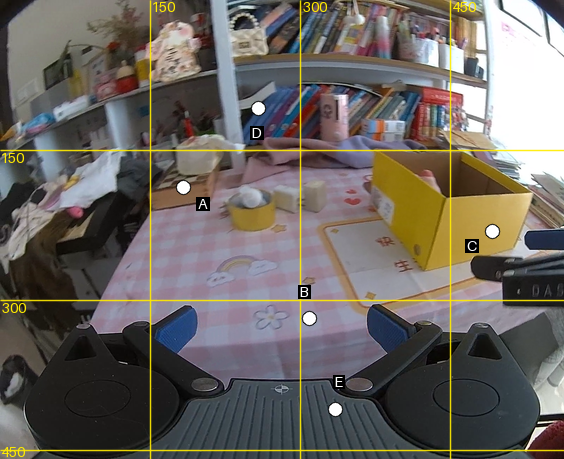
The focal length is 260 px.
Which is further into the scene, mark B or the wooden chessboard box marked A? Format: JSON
{"value": "wooden chessboard box marked A"}
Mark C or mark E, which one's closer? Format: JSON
{"value": "mark E"}
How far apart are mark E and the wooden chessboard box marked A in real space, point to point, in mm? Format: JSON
{"value_mm": 589}
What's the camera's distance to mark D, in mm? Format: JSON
{"value_mm": 768}
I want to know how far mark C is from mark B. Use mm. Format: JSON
{"value_mm": 326}
